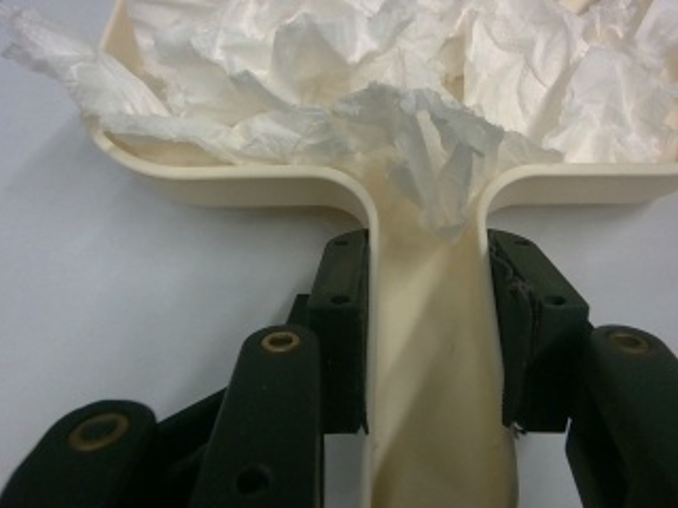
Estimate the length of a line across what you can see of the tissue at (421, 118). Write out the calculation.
Actual size ≈ 13.7 cm
Edge pixels: (94, 118), (670, 118)
Size in the image = 670 - 94 = 576 px
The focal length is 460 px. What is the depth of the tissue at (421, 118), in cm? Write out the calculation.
Depth = focal length × actual size / size in the image = 460 × 13.7 / 576 = 10.9 cm
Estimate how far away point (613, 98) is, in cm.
11.8
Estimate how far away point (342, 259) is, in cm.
8.5
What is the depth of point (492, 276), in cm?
8.7
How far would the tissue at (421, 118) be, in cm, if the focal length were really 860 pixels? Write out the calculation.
Depth = focal length × actual size / size in the image = 860 × 13.7 / 576 = 20.5 cm
